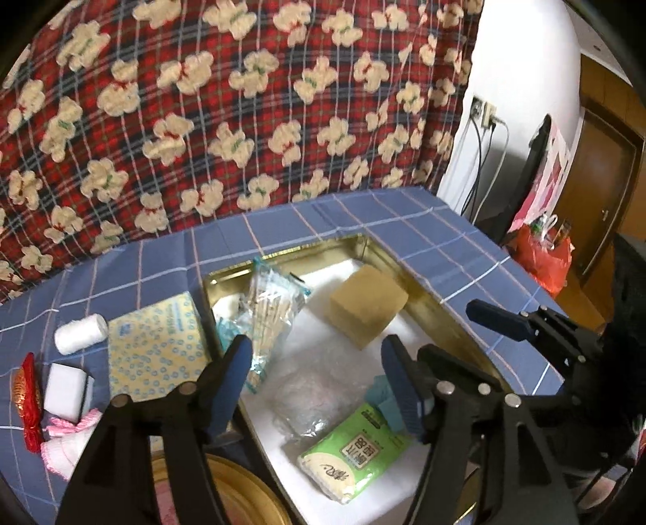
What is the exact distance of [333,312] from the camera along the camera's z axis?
231mm

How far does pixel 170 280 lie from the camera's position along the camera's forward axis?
0.914ft

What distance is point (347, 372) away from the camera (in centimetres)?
21.0

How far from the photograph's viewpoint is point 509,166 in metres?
0.69

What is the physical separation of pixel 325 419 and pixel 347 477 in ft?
0.19

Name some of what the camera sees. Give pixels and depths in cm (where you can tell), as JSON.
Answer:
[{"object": "gold lid", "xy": [242, 485]}, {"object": "gold tin tray", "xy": [440, 323], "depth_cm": 22.1}, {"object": "yellow tissue pack", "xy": [158, 343], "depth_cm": 15.8}, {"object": "teal cloth", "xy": [382, 394], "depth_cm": 17.1}, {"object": "white sponge", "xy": [67, 388]}, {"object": "white roll", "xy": [81, 333]}]

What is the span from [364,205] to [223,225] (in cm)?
26.4

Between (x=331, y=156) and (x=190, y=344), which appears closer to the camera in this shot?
(x=190, y=344)

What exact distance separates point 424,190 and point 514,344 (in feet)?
1.41

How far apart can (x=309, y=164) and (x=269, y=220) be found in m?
0.13

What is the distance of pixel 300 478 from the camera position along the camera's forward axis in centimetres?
13.7

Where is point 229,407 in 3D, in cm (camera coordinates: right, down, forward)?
(-3.3, 5.0, 8.0)

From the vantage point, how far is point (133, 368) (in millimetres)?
140

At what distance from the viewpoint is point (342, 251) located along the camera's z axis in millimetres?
300

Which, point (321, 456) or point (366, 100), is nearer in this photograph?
point (321, 456)

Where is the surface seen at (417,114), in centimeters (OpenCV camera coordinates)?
(21.8, -34.8, 41.4)

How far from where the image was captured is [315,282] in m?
0.29

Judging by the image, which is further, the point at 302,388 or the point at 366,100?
the point at 366,100
